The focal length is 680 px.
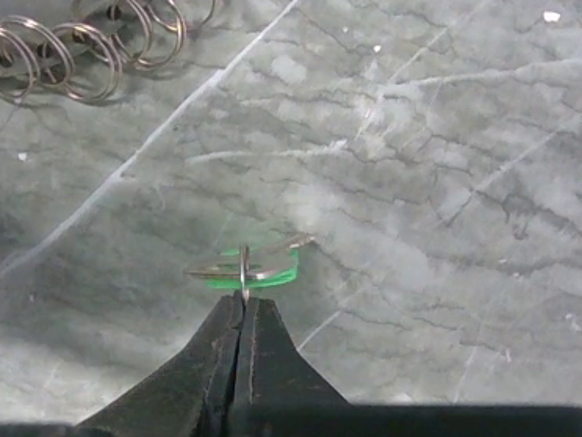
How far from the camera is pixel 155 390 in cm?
9.1

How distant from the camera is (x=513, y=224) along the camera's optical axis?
0.651 feet

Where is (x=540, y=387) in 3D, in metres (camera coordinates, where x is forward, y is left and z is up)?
(0.206, -0.075, -0.051)

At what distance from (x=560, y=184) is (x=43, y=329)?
0.16 meters

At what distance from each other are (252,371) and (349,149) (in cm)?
11.1

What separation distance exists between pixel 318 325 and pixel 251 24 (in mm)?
90

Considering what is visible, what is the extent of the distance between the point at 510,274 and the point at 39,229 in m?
0.14

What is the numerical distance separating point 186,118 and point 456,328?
0.10 m

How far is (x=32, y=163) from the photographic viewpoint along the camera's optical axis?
202 millimetres

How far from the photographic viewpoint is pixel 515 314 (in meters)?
0.20

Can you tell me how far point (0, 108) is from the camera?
7.86 inches

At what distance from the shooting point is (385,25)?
0.628 ft

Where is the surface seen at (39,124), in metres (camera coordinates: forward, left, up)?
(0.200, 0.075, 0.028)

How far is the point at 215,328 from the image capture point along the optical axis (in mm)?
121

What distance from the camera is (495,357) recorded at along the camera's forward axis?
0.20 meters

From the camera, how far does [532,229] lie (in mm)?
198

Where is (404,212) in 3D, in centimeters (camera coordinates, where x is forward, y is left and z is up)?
(19.9, -3.3, 0.2)

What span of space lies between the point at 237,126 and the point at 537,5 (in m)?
0.09
